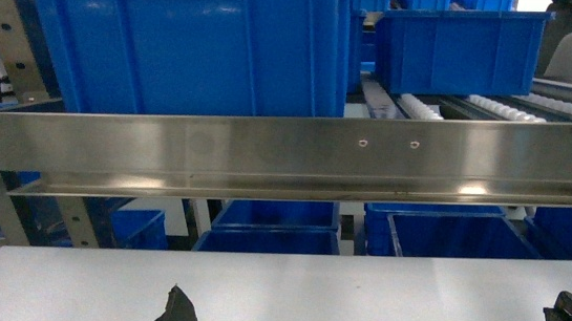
**Question:** How far forward until the jaws are level with the blue crate seen at (182, 38) in millimeters? Roughly is fine.
**Answer:** 409 millimetres.

**Question:** Estimate how far the blue crate seen at (182, 38) sits to the left or right of the gripper tips. Use millimeters. Roughly is fine.
**Answer:** Left: 169 millimetres.

**Question:** I'm the arm. In my wrist camera, how far is the blue crate seen at (182, 38) above or below where I'm pointing in millimeters? Roughly is fine.
**Answer:** Up: 7 millimetres.

